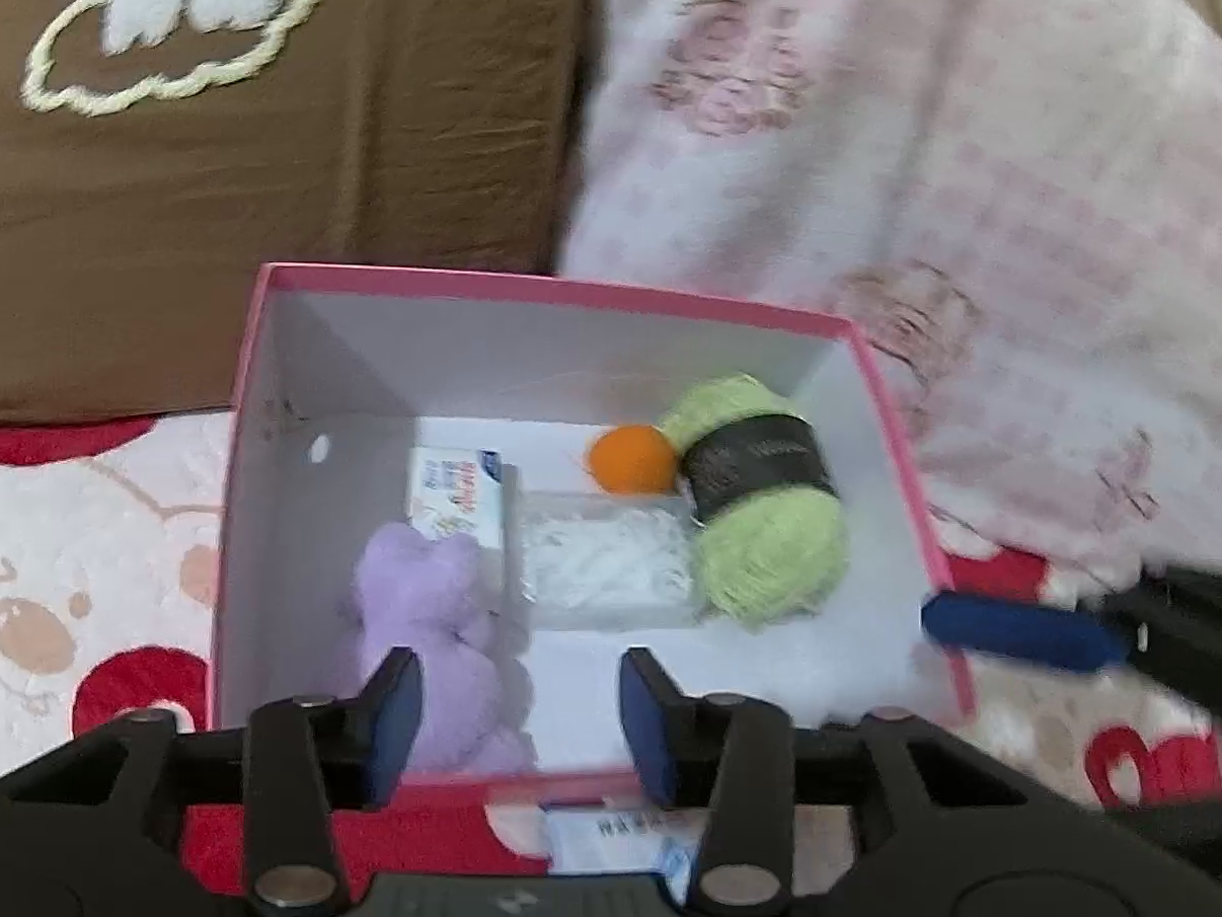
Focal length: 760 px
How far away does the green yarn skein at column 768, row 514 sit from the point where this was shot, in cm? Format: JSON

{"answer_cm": 33.5}

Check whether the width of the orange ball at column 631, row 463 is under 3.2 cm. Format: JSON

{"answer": false}

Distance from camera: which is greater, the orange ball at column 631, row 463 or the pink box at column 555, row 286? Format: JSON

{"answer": "orange ball"}

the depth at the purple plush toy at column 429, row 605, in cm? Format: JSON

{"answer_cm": 29.9}

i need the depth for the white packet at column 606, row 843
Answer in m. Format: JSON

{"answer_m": 0.302}

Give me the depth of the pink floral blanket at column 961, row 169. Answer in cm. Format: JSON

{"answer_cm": 30.9}

